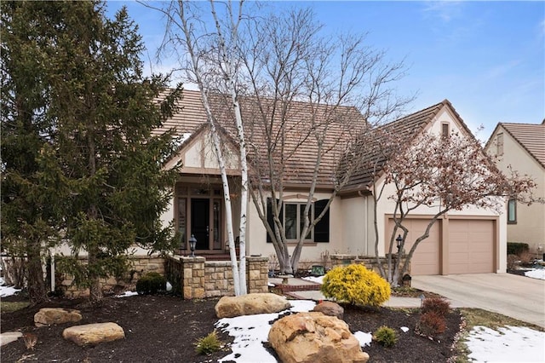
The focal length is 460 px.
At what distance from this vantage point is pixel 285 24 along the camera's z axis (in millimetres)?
13336

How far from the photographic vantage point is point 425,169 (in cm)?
1226

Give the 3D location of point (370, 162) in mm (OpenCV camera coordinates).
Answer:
(3338, -650, 15641)

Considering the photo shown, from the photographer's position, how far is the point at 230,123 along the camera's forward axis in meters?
14.1

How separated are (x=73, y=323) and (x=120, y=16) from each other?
5585 millimetres

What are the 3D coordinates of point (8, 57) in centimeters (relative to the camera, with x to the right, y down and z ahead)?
(-484, -227, 844)

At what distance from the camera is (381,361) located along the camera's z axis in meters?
6.30

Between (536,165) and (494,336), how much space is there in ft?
53.5

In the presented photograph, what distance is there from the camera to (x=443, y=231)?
16391 millimetres

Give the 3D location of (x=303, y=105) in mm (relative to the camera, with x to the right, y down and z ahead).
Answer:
(1024, -2511, 15188)

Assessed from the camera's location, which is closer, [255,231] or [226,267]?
[226,267]

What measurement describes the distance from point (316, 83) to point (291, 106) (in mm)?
1130

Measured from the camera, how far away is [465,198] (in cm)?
1200

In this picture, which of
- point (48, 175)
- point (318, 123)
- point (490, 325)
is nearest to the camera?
point (48, 175)

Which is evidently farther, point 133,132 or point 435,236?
point 435,236

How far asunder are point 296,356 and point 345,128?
10706 mm

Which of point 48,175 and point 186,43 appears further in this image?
point 186,43

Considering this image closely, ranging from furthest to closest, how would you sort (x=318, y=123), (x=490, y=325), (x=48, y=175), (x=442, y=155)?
(x=318, y=123)
(x=442, y=155)
(x=490, y=325)
(x=48, y=175)

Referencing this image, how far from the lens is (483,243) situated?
17.0 metres

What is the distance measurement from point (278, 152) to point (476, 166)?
6361 millimetres

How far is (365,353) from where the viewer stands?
20.6 ft

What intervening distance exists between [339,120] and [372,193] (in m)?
2.62

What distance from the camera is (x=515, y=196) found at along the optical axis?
41.6 feet
